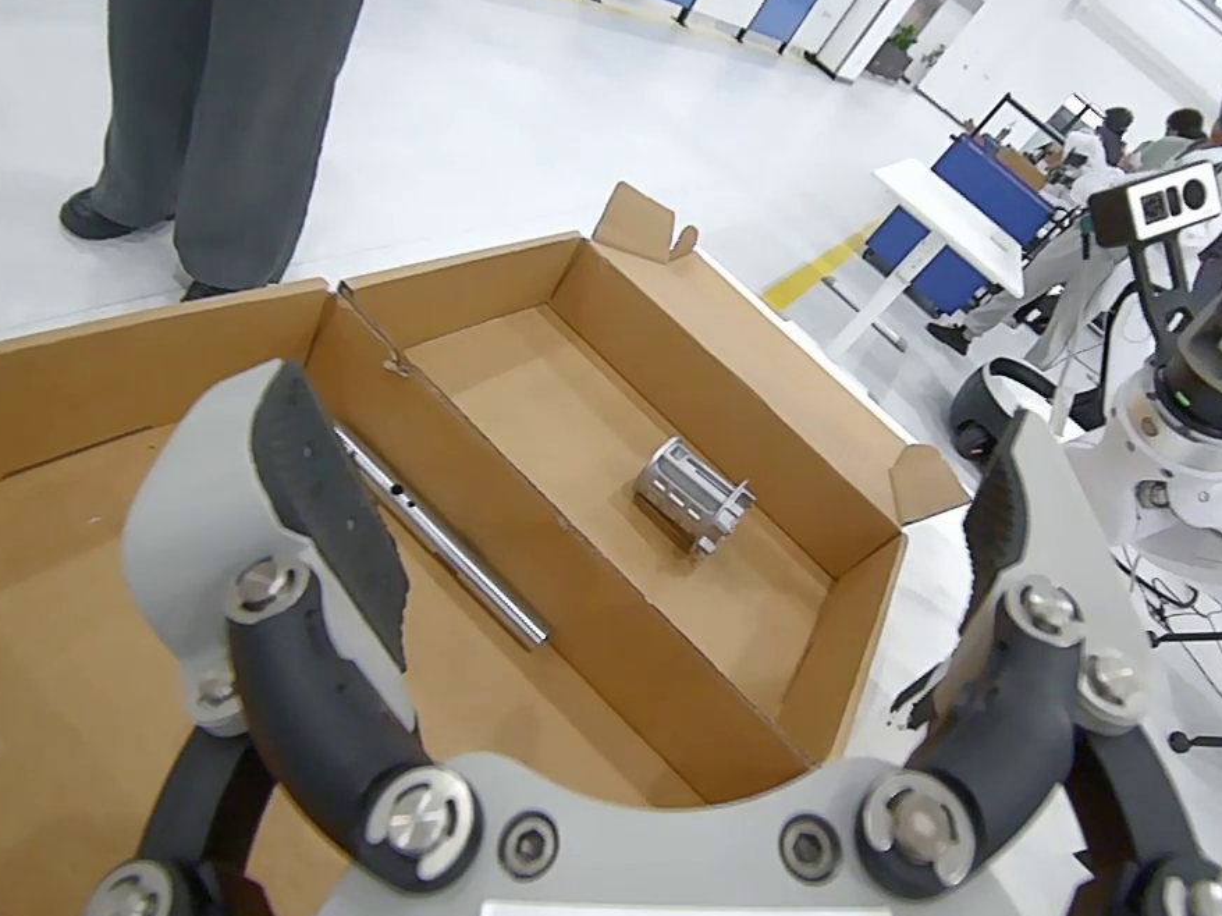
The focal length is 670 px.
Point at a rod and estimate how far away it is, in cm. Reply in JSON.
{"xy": [441, 531], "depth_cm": 31.9}
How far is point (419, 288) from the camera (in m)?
0.37
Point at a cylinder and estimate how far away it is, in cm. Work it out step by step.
Location: (692, 501)
Endpoints: (651, 456), (733, 532)
Size in the image = sqrt((733 - 651)**2 + (532 - 456)**2) = 112 px
Physical size ~ 6.6 cm
Depth = focal length * physical size / size in the image = 670 * 6.6 / 112 = 39.5 cm
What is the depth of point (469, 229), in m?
1.76
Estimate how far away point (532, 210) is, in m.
2.01
